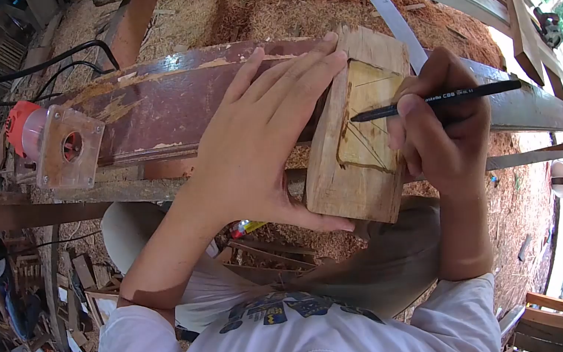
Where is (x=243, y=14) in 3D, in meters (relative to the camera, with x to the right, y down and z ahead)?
(-0.147, -0.585, 0.668)

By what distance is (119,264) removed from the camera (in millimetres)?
305

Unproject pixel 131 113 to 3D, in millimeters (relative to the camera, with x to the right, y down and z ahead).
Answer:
(-170, -69, 209)

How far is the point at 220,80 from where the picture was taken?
8.58 inches

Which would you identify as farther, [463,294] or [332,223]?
[463,294]

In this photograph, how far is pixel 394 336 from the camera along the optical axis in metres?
0.189

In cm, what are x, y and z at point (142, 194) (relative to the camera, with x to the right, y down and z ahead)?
(-18.2, 2.5, 25.9)

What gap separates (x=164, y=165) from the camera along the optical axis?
320 mm

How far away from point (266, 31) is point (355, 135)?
708 mm

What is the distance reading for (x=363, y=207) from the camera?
6.57 inches

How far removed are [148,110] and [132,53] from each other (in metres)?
0.263

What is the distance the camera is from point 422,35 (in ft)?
2.161

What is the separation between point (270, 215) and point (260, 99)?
0.096 meters

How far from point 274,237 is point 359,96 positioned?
699 millimetres

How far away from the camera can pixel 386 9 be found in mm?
235

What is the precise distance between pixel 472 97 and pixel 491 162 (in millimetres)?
309

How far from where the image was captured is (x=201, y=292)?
361 mm

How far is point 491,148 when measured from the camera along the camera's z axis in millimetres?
766

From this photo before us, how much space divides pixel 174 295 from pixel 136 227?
0.414 ft
